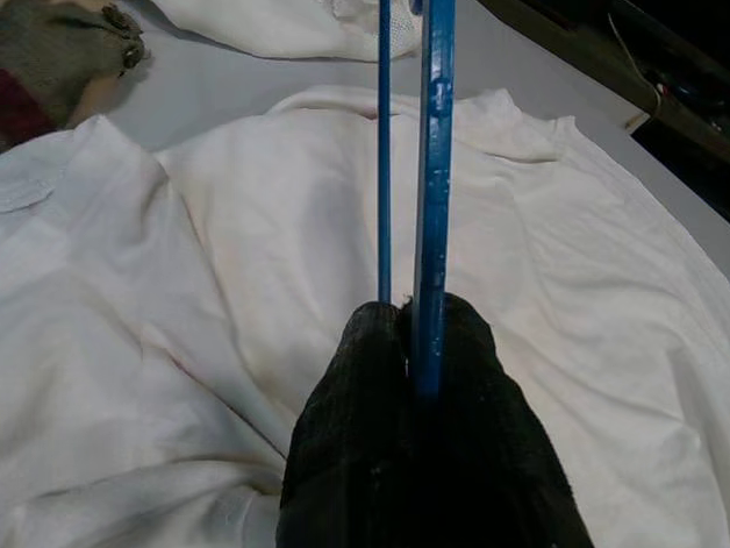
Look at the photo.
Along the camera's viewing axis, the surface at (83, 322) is 5.7 inches out.
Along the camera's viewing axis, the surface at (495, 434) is 2.4 inches out.
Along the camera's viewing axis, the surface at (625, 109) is 45.9 inches out.
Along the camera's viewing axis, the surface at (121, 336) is 5.9 inches out.
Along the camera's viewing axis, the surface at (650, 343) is 11.7 inches out.
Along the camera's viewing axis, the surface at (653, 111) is 45.7 inches out.
